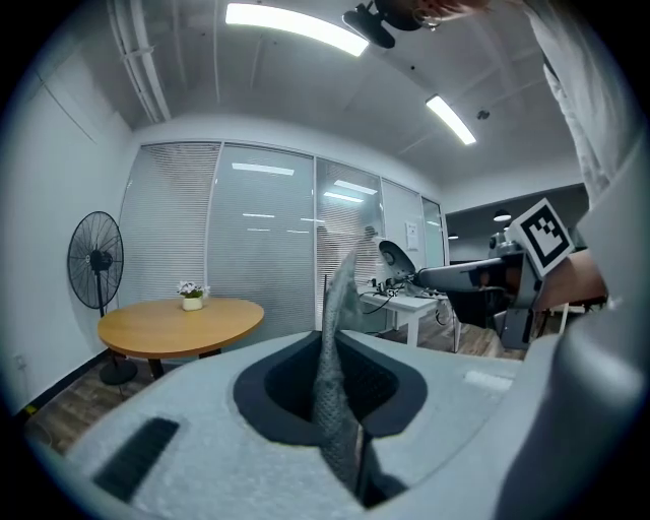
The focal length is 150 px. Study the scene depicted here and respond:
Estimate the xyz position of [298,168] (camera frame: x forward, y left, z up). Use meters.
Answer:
(1.648, 0.316, 1.038)

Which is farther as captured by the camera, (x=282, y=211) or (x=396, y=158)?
(x=396, y=158)

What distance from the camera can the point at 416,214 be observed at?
259.9 cm

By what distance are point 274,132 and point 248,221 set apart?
120.5cm

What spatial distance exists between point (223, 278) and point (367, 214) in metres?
1.891

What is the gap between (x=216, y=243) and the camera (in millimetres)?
1267

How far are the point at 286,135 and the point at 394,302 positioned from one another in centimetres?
218.0

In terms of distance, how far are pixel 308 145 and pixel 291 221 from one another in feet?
3.534

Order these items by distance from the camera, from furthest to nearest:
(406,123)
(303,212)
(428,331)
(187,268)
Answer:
(406,123), (428,331), (303,212), (187,268)

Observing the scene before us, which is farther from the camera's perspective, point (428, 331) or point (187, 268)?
point (428, 331)

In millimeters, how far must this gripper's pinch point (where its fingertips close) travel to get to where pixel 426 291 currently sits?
1288

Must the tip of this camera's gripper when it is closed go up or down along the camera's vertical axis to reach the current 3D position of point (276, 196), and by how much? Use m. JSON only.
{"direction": "up", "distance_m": 0.688}

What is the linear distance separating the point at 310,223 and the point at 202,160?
1378 mm

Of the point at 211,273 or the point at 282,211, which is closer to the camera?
the point at 211,273

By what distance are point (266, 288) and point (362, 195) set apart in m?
1.717

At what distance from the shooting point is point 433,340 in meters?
1.607

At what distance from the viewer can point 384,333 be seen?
2035 mm

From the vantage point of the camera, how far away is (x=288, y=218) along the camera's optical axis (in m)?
1.582

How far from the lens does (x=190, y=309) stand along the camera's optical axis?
2.447 ft

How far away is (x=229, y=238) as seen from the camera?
131.9cm

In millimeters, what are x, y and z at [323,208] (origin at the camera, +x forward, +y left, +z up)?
(1763, 17, 559)

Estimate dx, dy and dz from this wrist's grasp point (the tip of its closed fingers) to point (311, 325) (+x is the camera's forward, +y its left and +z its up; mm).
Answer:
(1511, 161, -727)

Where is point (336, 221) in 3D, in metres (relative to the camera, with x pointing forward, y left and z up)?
(1.830, -0.143, 0.415)

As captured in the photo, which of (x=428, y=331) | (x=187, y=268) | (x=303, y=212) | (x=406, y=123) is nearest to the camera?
(x=187, y=268)

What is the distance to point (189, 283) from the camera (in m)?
0.798

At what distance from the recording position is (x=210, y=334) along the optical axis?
50.7 centimetres

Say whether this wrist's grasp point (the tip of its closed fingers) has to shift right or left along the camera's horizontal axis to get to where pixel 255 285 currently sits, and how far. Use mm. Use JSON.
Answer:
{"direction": "left", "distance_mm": 685}
